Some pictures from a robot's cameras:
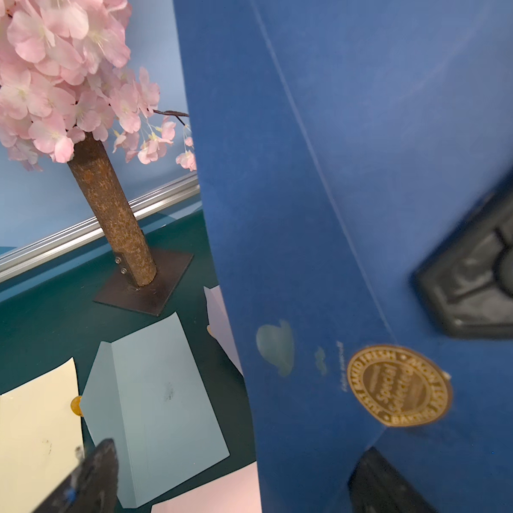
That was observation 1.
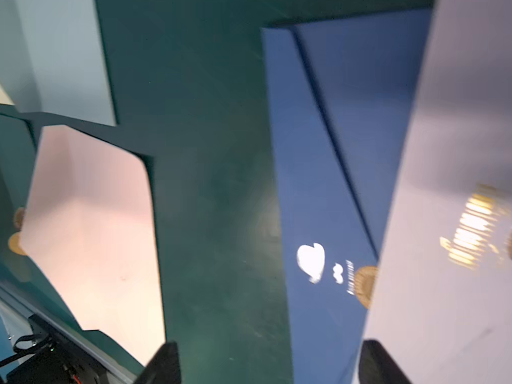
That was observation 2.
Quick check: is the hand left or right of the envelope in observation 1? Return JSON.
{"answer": "right"}
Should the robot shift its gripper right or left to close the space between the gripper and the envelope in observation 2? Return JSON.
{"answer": "right"}
